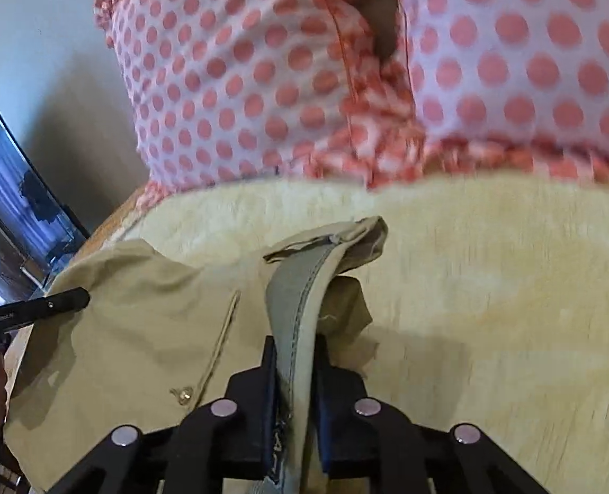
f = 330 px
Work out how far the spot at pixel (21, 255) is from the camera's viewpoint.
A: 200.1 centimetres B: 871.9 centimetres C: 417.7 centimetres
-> A: 200.1 centimetres
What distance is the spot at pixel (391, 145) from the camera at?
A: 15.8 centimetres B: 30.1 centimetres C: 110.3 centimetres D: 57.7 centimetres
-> B: 30.1 centimetres
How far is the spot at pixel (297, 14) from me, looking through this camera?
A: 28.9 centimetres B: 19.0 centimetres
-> A: 28.9 centimetres
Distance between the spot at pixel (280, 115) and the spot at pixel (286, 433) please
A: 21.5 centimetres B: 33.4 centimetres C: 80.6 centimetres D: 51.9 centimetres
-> B: 33.4 centimetres
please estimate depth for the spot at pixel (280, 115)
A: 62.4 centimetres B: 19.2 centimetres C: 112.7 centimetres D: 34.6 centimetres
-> D: 34.6 centimetres
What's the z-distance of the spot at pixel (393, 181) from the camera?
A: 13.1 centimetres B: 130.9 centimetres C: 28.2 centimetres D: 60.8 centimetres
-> C: 28.2 centimetres
